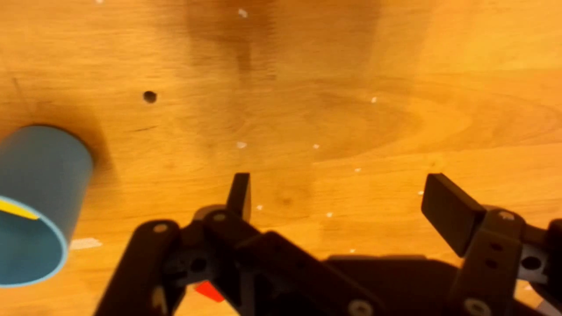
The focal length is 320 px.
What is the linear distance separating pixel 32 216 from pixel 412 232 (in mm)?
351

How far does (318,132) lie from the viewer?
0.268 metres

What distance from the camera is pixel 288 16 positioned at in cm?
21.3

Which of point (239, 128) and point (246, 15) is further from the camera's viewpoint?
point (239, 128)

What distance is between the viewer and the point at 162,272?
0.290ft

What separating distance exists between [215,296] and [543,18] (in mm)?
373

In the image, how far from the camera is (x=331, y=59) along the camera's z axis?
0.234 metres

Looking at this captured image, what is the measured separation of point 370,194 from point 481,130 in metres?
0.115

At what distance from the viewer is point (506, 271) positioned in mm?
81

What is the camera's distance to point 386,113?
0.267 metres

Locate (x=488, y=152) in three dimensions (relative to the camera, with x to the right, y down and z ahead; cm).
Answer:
(19.8, -0.6, 30.9)

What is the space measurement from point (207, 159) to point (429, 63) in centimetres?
19.1

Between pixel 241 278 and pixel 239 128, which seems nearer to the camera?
pixel 241 278

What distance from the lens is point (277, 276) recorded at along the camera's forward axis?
3.17 inches

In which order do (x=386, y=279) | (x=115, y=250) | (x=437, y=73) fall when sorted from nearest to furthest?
1. (x=386, y=279)
2. (x=437, y=73)
3. (x=115, y=250)

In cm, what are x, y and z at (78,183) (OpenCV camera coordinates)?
(-13.7, 1.6, 21.7)

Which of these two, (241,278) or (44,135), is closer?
(241,278)

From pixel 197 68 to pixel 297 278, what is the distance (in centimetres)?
18.3

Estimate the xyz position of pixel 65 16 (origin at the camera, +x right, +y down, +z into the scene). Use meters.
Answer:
(-0.130, -0.086, 0.194)

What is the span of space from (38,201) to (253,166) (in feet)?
0.490

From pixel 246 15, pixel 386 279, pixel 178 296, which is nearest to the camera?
pixel 386 279

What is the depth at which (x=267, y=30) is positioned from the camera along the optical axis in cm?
21.6

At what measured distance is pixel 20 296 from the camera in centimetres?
32.5
